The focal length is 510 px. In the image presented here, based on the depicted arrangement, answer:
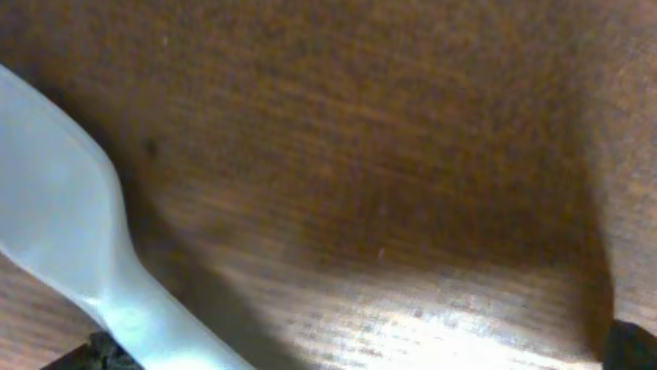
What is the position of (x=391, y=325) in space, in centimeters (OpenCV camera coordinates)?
(1.2, 2.7, 9.8)

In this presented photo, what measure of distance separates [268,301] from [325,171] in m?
0.027

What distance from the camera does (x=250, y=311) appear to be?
0.098 meters

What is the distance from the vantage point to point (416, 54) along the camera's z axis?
0.282 ft

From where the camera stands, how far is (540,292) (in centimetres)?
9.6

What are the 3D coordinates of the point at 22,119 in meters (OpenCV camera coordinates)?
(-0.051, -0.011, 0.087)

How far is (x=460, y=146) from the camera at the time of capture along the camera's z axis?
0.089 metres

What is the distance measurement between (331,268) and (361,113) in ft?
0.097

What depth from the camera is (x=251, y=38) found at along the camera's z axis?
0.284 ft

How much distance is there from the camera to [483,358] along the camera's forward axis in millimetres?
99

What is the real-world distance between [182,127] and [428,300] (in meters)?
0.055

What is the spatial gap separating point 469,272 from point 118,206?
0.065 meters

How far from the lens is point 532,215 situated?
0.092m

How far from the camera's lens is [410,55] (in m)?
0.086

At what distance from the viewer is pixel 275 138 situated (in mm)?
90

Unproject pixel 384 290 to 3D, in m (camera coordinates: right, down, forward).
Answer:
(0.011, 0.020, 0.097)

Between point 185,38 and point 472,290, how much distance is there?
0.226 feet
